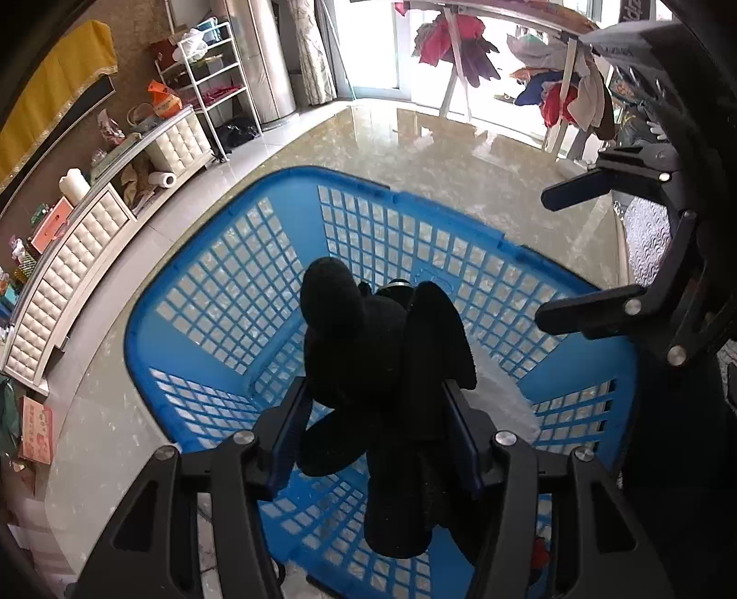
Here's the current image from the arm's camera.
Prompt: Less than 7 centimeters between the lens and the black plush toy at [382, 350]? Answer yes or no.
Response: No.

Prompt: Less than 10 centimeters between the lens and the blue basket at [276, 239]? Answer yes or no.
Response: No.

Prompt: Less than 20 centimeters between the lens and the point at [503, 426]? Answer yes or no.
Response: Yes.

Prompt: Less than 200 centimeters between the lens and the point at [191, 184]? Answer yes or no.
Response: Yes.

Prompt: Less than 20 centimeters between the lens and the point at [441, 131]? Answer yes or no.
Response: No.

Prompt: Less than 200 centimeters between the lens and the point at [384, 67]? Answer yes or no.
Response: Yes.

